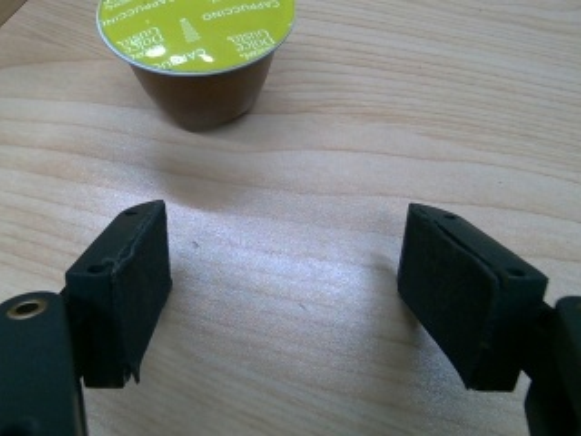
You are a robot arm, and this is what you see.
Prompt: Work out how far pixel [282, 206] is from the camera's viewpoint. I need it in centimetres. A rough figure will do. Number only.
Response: 12

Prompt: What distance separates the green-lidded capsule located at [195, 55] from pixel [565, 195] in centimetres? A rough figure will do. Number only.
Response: 12

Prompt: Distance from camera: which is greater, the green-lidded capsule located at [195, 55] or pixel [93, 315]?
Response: green-lidded capsule located at [195, 55]

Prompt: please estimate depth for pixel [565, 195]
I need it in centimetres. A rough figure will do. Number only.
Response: 13

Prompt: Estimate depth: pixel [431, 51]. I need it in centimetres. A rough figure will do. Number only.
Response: 16

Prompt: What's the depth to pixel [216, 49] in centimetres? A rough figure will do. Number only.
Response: 10

